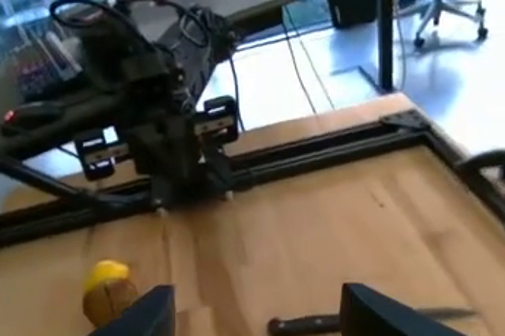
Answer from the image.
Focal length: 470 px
Figure out the distance from the fingertips to the knife. Answer in m. Tell me briefly. Answer: Estimated at 0.409 m.
